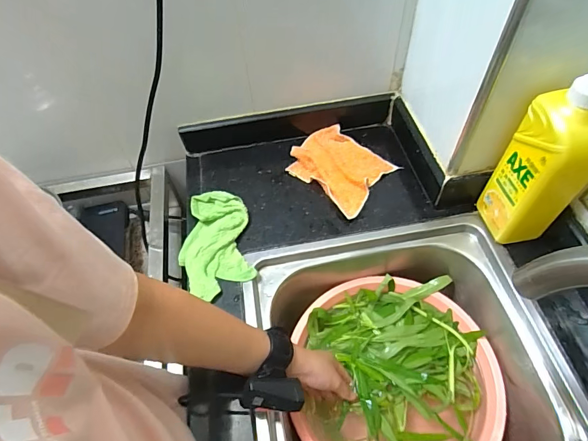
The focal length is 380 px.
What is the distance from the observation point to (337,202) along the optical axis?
621 mm

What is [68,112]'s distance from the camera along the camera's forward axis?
73.0 cm

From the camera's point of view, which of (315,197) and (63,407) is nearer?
(63,407)

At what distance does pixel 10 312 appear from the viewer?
20.8 centimetres

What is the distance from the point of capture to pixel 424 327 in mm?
610

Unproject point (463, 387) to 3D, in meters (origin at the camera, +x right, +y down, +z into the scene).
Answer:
(0.255, 0.250, 0.570)

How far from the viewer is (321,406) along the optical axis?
1.853 feet

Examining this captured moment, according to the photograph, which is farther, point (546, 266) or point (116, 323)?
point (116, 323)

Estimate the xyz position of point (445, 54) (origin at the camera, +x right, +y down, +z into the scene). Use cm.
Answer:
(26.1, -28.8, 65.8)

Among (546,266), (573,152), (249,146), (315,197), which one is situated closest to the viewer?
(546,266)

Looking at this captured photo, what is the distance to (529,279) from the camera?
0.854 feet

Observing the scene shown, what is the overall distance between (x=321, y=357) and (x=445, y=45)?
0.55 metres

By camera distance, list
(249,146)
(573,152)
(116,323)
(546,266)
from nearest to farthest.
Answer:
(546,266), (116,323), (573,152), (249,146)

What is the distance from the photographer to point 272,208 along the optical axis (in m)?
0.63

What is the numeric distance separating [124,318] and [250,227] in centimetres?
31.6

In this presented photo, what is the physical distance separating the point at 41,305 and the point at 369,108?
1.967 ft

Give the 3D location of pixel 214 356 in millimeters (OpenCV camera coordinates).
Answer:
(-85, 145, 404)

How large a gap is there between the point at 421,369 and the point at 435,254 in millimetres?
180

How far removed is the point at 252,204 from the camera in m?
0.64

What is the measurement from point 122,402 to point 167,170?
0.50 metres

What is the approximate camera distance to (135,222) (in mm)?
792

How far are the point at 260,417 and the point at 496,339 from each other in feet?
1.19

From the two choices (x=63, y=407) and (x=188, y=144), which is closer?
(x=63, y=407)
